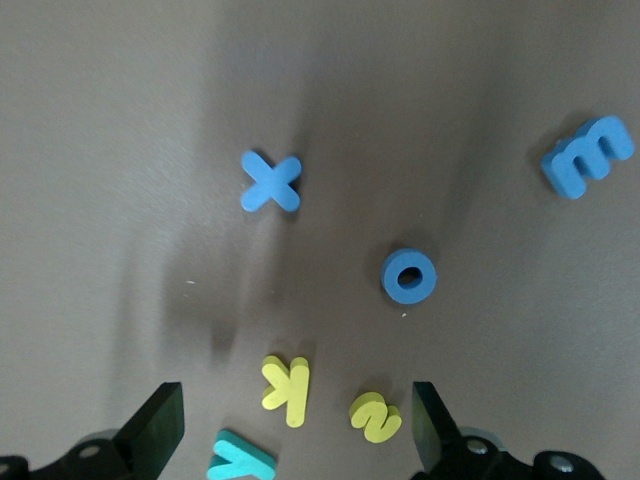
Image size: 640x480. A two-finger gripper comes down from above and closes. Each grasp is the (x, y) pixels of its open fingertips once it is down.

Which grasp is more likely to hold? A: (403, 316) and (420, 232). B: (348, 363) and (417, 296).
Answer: A

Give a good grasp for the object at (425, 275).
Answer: [[372, 311], [441, 238]]

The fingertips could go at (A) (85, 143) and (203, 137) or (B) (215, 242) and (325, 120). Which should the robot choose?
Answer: B

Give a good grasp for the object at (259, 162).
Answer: [[215, 180], [325, 182]]

